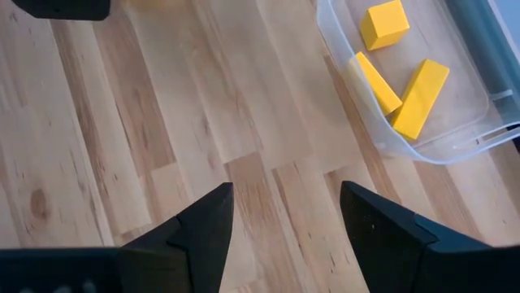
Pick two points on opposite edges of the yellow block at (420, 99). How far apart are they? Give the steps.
Actual size ≈ 2.8 cm
Endpoints: (405, 92), (432, 105)
Size in the image = sqrt((432 - 405)^2 + (105 - 92)^2) = 30 px
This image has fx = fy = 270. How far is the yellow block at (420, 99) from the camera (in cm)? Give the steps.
Depth = focal length * actual size / size in the image = 270 * 2.8 / 30 = 25.2 cm
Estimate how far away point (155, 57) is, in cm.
28.5
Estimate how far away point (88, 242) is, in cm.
26.9
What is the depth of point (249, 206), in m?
0.266
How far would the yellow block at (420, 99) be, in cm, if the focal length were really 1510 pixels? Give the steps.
Depth = focal length * actual size / size in the image = 1510 * 2.8 / 30 = 140.9 cm
